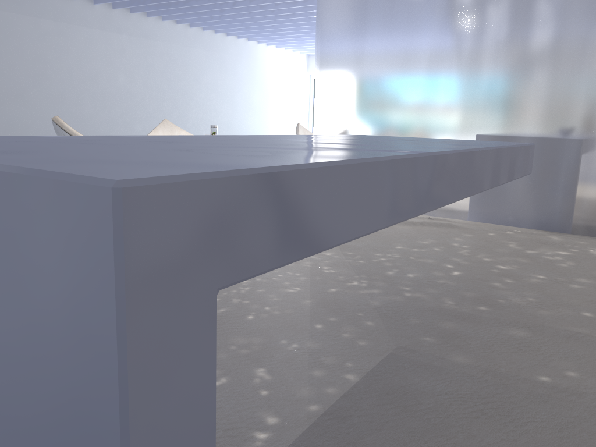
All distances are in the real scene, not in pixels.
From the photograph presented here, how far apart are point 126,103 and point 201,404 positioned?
9230 millimetres

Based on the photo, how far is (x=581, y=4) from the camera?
193cm

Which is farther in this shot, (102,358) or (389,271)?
(389,271)

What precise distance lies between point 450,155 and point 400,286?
2.12 ft

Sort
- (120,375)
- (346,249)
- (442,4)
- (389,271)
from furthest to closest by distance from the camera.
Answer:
(442,4) > (346,249) > (389,271) > (120,375)

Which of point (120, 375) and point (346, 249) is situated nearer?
point (120, 375)

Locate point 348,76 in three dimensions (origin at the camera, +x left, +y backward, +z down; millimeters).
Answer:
(-247, -2500, -712)

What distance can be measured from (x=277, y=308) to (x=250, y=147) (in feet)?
1.85

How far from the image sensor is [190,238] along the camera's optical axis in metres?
0.26

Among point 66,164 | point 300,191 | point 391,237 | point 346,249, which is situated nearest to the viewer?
point 66,164

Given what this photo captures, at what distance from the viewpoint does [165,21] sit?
9262 mm

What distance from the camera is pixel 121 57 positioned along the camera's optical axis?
8.60 metres

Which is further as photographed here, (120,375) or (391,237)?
(391,237)

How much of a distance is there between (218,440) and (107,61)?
8802 mm

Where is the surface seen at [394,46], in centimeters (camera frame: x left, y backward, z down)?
(-44, -235, -81)

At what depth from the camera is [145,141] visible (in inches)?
21.9

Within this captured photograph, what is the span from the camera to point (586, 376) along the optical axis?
80 centimetres

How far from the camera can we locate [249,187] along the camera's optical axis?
0.29 metres

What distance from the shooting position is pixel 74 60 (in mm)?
7891

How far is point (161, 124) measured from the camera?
18.2ft

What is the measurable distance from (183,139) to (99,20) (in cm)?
868

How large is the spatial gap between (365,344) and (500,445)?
12.1 inches

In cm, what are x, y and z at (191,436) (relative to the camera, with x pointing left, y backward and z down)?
(6, -28, 11)
